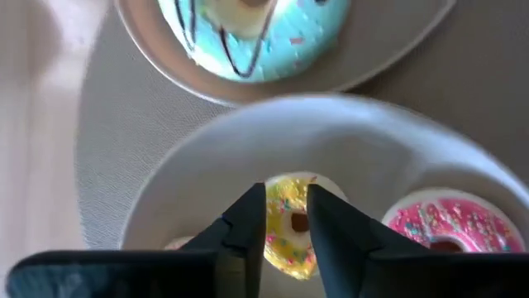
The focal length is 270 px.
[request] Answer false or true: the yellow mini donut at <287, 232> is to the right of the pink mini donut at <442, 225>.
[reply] false
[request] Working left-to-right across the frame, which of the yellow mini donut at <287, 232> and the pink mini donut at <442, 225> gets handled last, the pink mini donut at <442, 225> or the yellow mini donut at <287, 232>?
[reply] the pink mini donut
